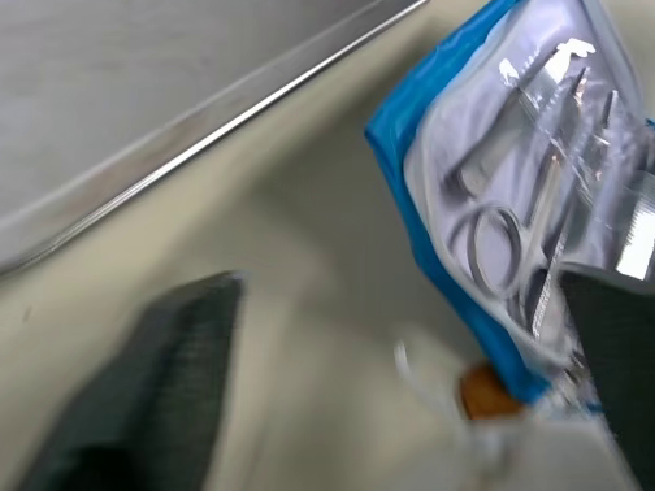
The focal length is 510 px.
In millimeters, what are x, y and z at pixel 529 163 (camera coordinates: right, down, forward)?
(60, -25, 149)

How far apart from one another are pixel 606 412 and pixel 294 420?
0.066 meters

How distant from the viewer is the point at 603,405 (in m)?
0.083

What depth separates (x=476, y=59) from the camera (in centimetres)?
13.2

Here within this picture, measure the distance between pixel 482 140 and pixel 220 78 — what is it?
0.328 ft

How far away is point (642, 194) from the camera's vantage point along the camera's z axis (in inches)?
6.93

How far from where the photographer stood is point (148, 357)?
6.8 centimetres

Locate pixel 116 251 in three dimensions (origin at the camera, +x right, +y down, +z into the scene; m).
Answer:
(-0.054, 0.001, 0.134)

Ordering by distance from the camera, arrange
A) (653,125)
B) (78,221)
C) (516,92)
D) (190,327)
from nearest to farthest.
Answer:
(190,327), (78,221), (516,92), (653,125)

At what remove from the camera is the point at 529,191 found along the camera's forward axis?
14.6 centimetres

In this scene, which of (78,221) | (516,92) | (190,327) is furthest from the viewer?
(516,92)

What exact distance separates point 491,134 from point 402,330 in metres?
0.060

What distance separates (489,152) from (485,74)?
0.069ft

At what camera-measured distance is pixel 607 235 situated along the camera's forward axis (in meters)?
0.158

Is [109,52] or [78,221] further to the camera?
[109,52]

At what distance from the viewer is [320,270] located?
0.468ft

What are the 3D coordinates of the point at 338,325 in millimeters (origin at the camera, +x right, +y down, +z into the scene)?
(3, 21, 134)

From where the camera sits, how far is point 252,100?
14.6cm

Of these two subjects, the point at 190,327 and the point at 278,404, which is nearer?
the point at 190,327

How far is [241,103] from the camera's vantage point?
0.145 metres

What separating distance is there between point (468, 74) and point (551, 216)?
0.167 ft

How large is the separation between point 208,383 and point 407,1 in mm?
176

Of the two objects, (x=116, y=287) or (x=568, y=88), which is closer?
(x=116, y=287)
